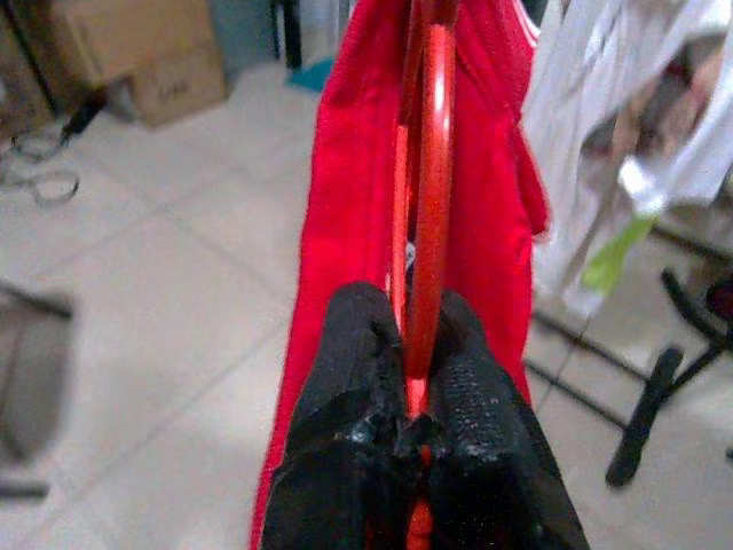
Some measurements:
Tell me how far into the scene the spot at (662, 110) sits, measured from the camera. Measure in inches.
19.3 inches
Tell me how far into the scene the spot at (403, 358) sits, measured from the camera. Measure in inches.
2.8 inches
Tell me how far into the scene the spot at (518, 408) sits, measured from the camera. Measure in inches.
2.6 inches
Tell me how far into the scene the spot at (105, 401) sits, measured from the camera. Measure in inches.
34.6 inches
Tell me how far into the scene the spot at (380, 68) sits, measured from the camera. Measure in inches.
5.2 inches
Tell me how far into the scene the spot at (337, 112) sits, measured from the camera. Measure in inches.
5.4 inches
